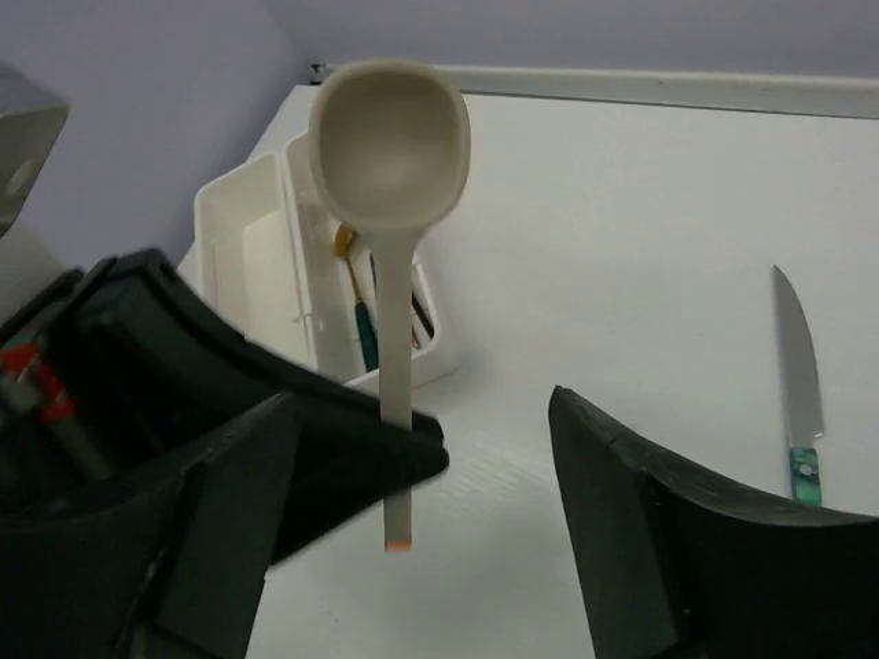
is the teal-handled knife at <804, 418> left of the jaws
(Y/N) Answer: N
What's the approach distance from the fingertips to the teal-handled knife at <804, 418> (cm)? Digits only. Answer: 7.7
